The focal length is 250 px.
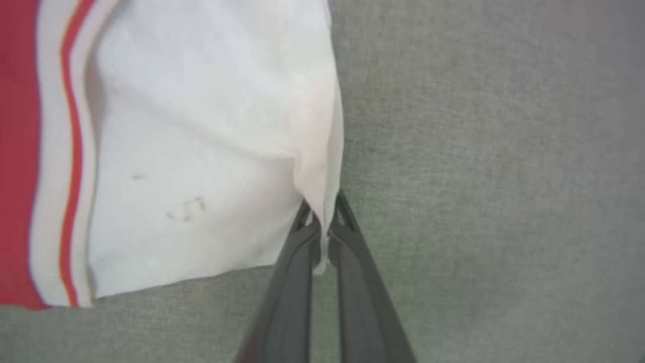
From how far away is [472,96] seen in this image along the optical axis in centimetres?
11.4

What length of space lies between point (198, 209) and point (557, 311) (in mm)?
200

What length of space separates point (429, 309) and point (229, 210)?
0.106 metres

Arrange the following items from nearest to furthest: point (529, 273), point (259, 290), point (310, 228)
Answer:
point (310, 228), point (259, 290), point (529, 273)

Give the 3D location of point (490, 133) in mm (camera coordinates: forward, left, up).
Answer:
(117, -82, 22)

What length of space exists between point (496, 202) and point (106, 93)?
0.177 m

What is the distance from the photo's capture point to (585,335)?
14.0cm

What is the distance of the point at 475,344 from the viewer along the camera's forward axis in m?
0.126

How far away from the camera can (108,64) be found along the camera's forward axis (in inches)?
3.49

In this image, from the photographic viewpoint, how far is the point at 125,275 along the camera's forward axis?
0.098 meters

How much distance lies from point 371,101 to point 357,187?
0.125 feet

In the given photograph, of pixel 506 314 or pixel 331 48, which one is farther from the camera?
pixel 506 314

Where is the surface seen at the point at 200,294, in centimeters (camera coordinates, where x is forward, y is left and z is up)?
(10.3, 5.1, -4.9)

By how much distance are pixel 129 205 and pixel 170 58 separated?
6.0 cm

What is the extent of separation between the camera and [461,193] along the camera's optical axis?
11.7cm

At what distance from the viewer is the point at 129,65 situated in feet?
0.293

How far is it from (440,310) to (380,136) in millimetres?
91

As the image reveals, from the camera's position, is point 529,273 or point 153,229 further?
point 529,273

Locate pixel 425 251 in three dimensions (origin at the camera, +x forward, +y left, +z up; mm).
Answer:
(116, -50, -35)

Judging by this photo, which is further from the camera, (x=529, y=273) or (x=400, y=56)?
(x=529, y=273)

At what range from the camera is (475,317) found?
0.124 meters

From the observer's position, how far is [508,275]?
0.125m

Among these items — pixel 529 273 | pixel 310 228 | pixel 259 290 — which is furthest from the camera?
pixel 529 273
